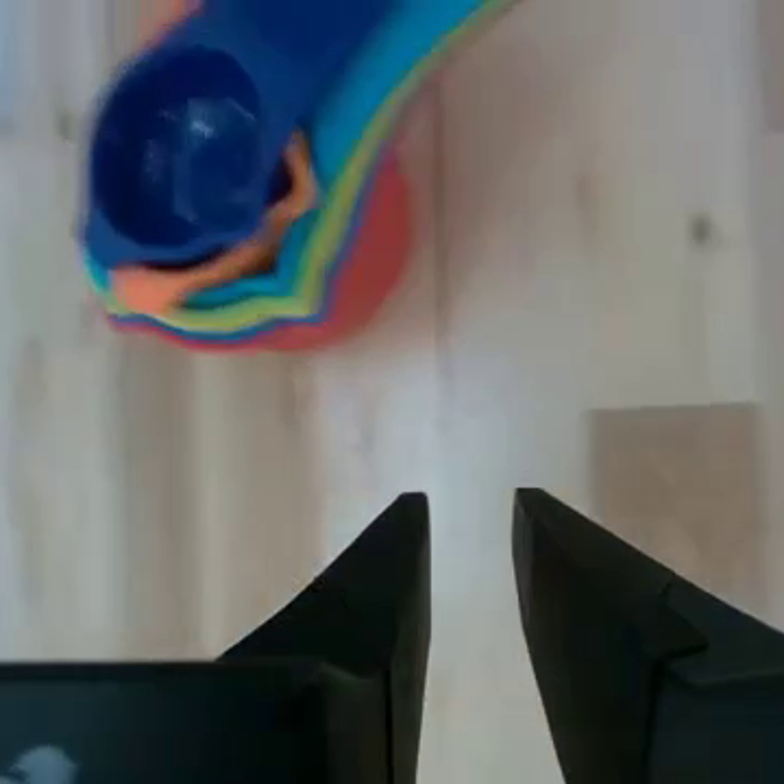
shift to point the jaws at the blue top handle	6.0 cm left, then 6.6 cm up
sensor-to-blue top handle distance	17.9 cm
